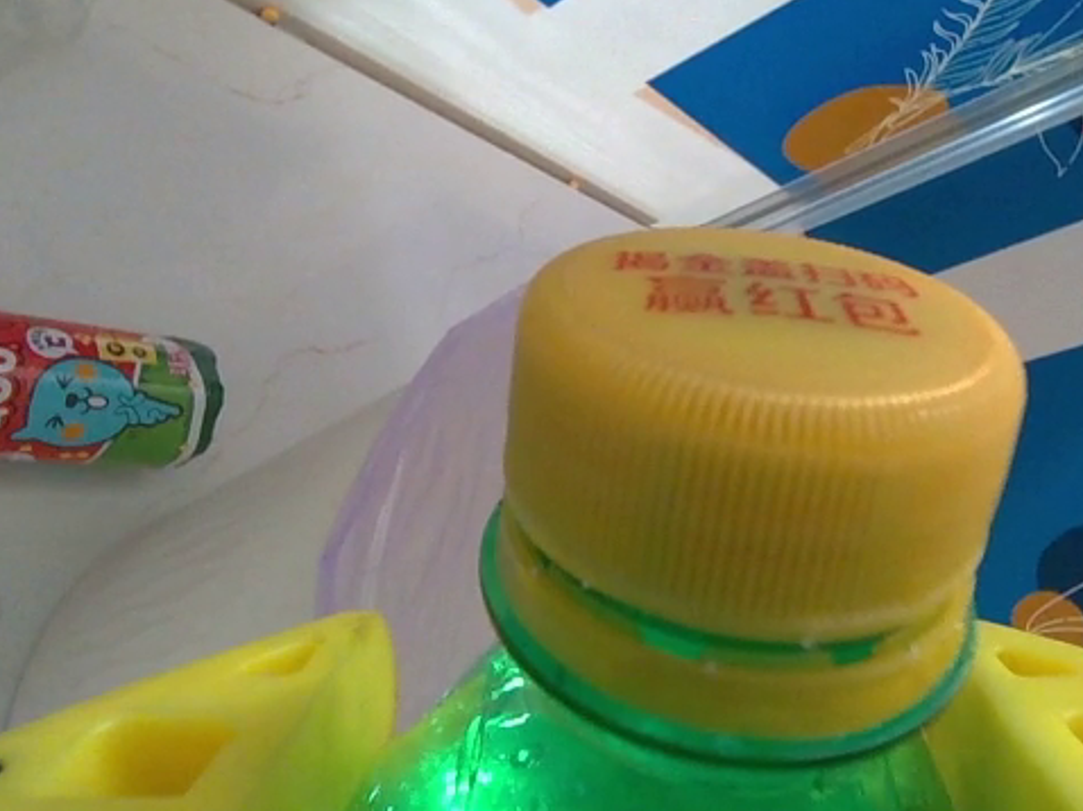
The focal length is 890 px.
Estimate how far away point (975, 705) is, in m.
0.079
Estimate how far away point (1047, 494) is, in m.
0.773
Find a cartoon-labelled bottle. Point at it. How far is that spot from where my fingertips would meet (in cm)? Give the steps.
Where the fingertips would meet: at (661, 663), depth ≈ 9.4 cm
Cartoon-labelled bottle: at (19, 388), depth ≈ 34.6 cm
Forward = object depth - fingertip depth = 34.6 - 9.4 = 25.2 cm
Right of the fingertips ≈ -24.8 cm
Down from the fingertips ≈ -1.3 cm
Total distance = √(forward² + right² + down²) = √(25.2² + (-24.8)² + (-1.3)²) = 35.4 cm
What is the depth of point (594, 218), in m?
0.870
